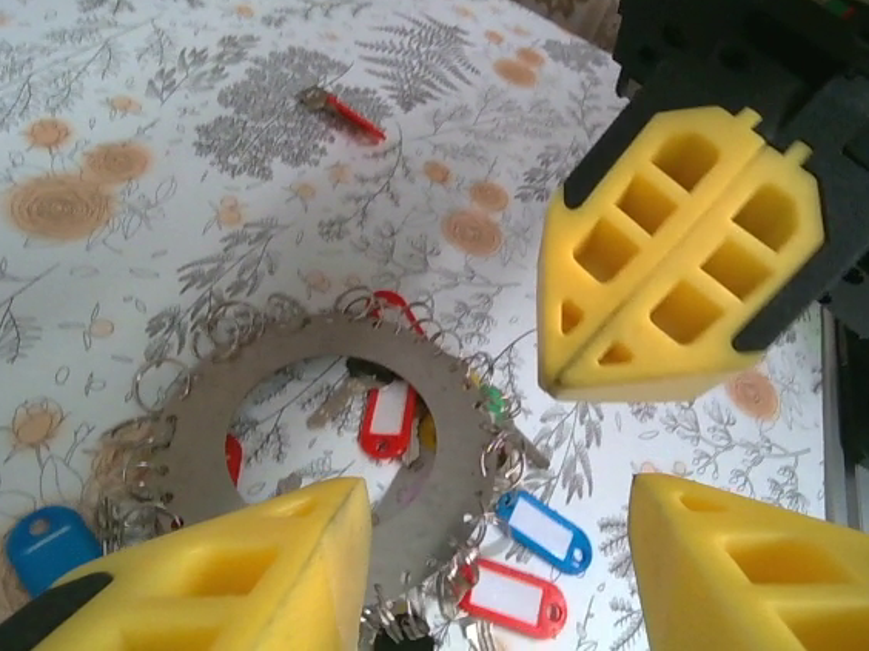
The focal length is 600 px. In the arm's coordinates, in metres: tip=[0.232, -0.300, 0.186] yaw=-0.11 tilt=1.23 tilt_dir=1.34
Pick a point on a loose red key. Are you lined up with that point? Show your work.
Loose red key: at (342, 114)
Spot straight below the gripper: below the image
Gap right in the image: about -0.058 m
Gap up in the image: about 0.323 m
Image right, in the arm's axes = (cos(yaw), sin(yaw)) = (cos(-0.11), sin(-0.11)) = (0.994, -0.110)
Image up, in the arm's axes = (-sin(yaw), cos(yaw)) = (0.110, 0.994)
Move = gap right * image right + gap up * image up = -0.058 * (0.994, -0.110) + 0.323 * (0.110, 0.994) = (-0.022, 0.327) m
New position = tip + move = (0.232, -0.300) + (-0.022, 0.327) = (0.210, 0.027) m
Distance to move = sqrt((-0.022)^2 + 0.327^2) = 0.328 m
Lined up (within 0.02 m)? 0.328 >= 0.02, so no
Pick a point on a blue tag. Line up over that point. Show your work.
Blue tag: at (45, 544)
Spot straight below the gripper: below the image
Gap right in the image: about -0.112 m
Gap up in the image: about 0.037 m
Image right, in the arm's axes = (cos(yaw), sin(yaw)) = (cos(-0.11), sin(-0.11)) = (0.994, -0.110)
Image up, in the arm's axes = (-sin(yaw), cos(yaw)) = (0.110, 0.994)
Move = gap right * image right + gap up * image up = -0.112 * (0.994, -0.110) + 0.037 * (0.110, 0.994) = (-0.107, 0.049) m
New position = tip + move = (0.232, -0.300) + (-0.107, 0.049) = (0.125, -0.251) m
Distance to move = sqrt((-0.107)^2 + 0.049^2) = 0.118 m
Lined up already (within 0.02 m)? 0.118 >= 0.02, so no
